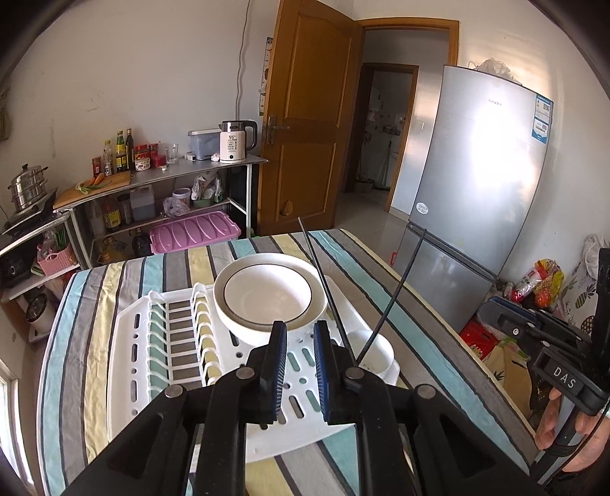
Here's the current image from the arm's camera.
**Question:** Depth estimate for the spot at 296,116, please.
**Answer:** roughly 50.4 in

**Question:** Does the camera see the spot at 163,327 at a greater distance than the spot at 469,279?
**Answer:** no

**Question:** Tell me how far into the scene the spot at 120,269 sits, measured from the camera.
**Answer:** roughly 15.8 in

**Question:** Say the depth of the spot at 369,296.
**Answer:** roughly 17.2 in

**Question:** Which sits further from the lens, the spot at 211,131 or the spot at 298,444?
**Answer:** the spot at 211,131

